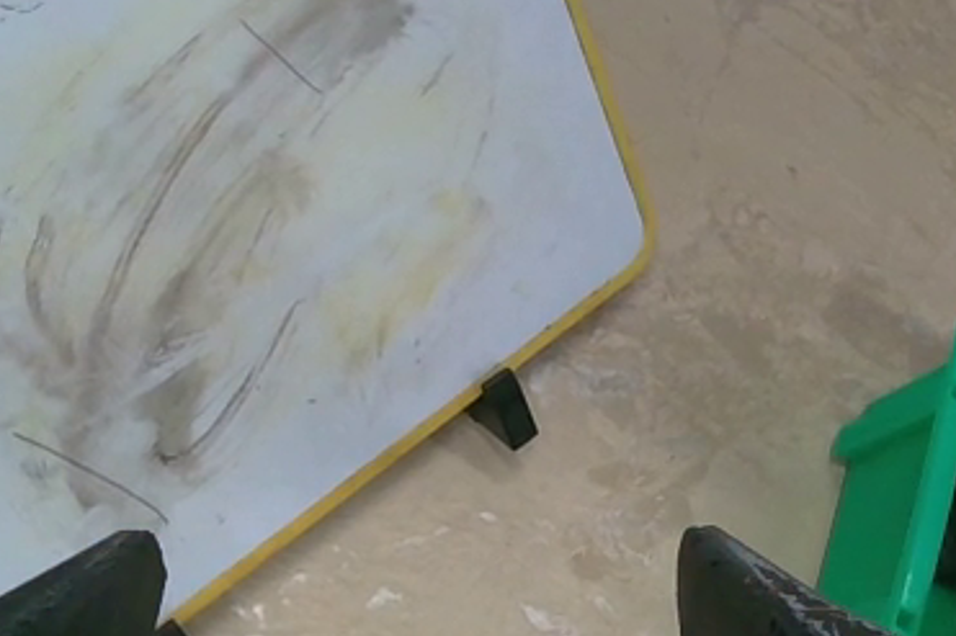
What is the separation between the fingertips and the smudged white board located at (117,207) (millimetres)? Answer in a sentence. From the fingertips, the distance to the smudged white board located at (117,207) comes to 191 millimetres.
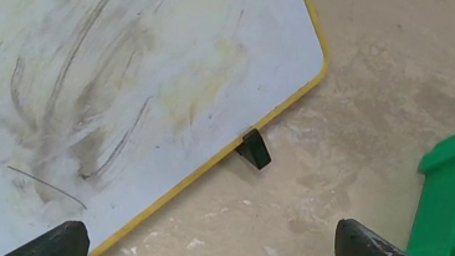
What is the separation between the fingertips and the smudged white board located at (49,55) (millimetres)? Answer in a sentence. From the fingertips, the distance to the smudged white board located at (49,55) comes to 184 millimetres.
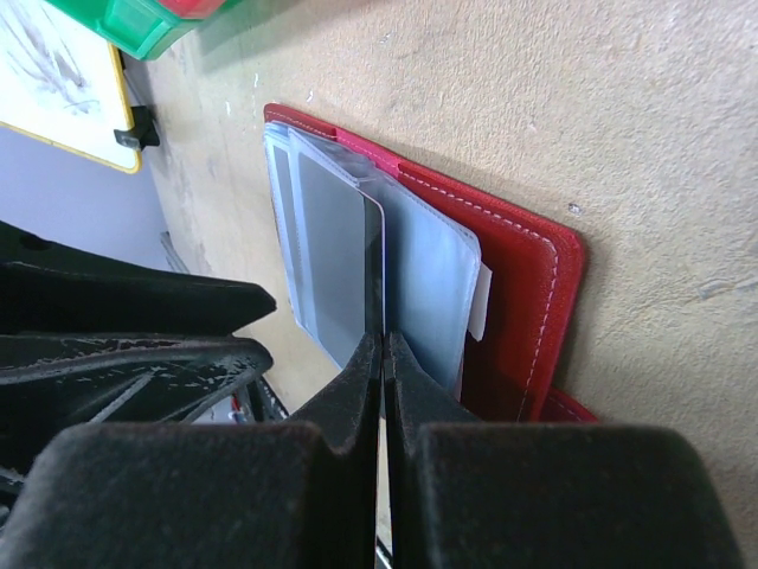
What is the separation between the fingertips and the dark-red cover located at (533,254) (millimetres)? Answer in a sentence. From the fingertips, the distance to the dark-red cover located at (533,254) comes to 64 millimetres.
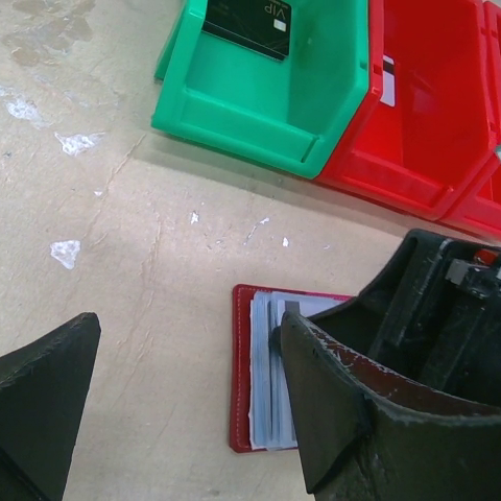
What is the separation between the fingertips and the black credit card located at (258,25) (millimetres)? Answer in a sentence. From the fingertips, the distance to the black credit card located at (258,25) comes to 277 millimetres.
